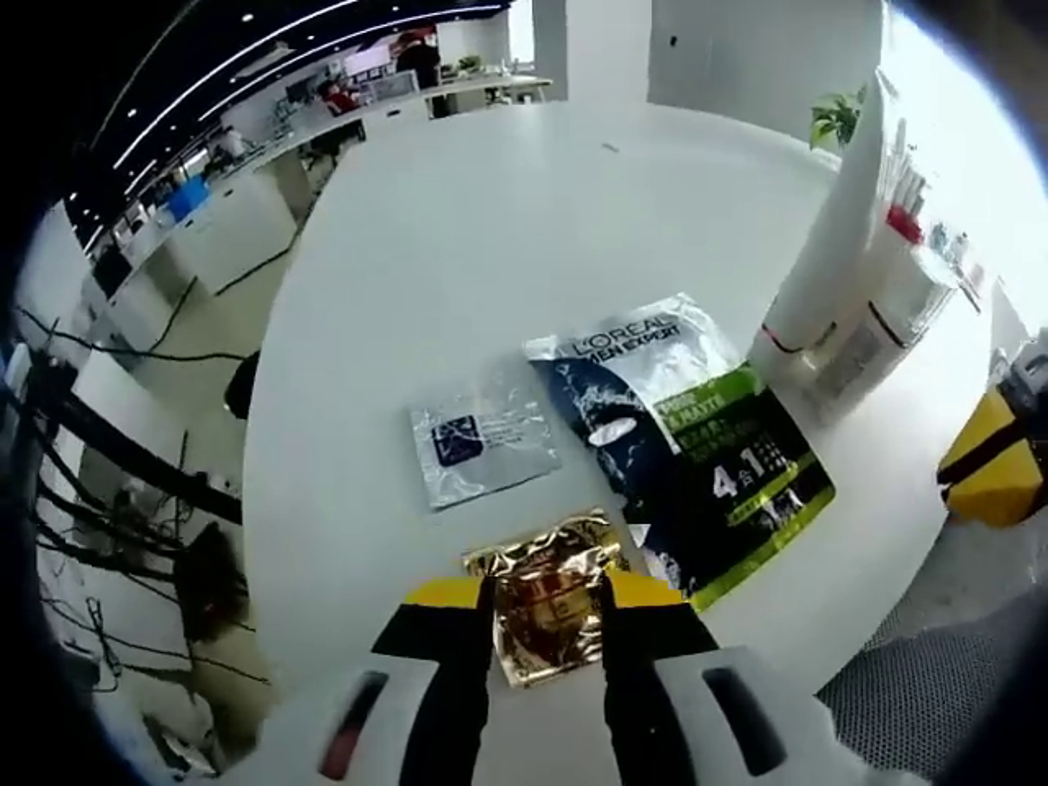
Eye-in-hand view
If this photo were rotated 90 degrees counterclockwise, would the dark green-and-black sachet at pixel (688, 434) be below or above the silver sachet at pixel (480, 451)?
Above
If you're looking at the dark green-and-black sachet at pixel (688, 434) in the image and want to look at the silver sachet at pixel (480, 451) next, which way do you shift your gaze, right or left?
Left
